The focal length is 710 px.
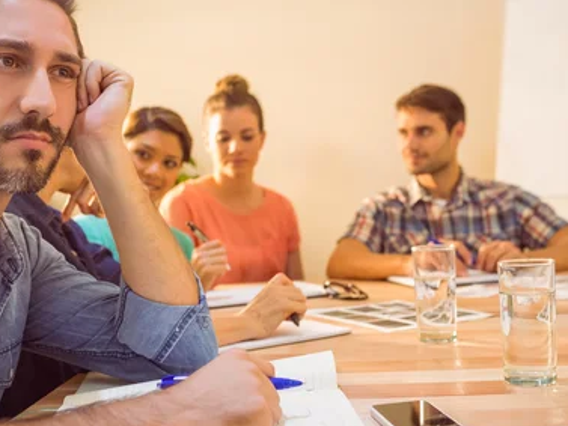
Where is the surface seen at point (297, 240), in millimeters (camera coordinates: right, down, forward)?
(60, 121, 3199)

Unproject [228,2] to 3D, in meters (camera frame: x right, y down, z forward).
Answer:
(-0.31, -1.17, 3.91)

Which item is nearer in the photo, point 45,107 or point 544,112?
point 45,107

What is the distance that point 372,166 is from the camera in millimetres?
3813

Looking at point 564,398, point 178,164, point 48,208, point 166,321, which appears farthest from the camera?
point 178,164

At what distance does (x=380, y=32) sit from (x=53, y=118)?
3.02 metres

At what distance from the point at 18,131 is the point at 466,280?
1397 millimetres

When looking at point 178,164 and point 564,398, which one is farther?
point 178,164

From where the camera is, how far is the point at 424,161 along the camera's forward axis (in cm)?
296

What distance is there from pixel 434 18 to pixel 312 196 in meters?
1.12

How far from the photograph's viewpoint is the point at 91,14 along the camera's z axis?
13.2 feet

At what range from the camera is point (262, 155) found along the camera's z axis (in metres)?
3.90

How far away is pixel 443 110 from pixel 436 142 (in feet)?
0.47

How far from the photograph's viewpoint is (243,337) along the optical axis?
1274mm

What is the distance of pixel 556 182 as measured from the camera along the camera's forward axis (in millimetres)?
3354

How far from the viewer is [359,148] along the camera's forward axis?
12.5ft

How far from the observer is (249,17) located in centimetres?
390

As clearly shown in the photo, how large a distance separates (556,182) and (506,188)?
51 centimetres

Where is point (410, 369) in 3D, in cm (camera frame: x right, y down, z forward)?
(18, 23, 104)

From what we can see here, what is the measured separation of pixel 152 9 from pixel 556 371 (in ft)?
11.4

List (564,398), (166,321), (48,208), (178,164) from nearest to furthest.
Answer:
1. (564,398)
2. (166,321)
3. (48,208)
4. (178,164)

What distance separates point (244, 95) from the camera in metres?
3.03
